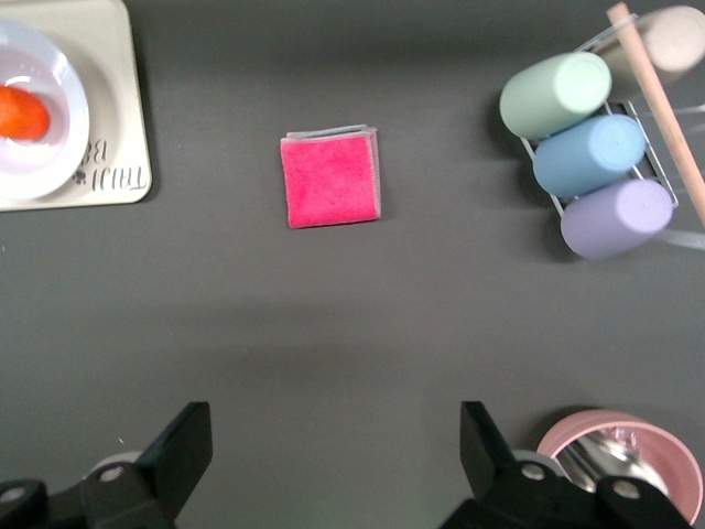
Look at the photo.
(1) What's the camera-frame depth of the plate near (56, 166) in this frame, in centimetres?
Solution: 56.8 centimetres
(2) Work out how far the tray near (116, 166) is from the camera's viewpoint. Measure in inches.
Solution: 22.8 inches
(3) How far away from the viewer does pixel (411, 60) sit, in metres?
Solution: 0.528 metres
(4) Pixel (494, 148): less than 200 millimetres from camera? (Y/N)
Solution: N
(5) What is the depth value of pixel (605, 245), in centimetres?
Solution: 43.9 centimetres
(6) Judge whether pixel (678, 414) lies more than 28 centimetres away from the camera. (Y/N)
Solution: Y
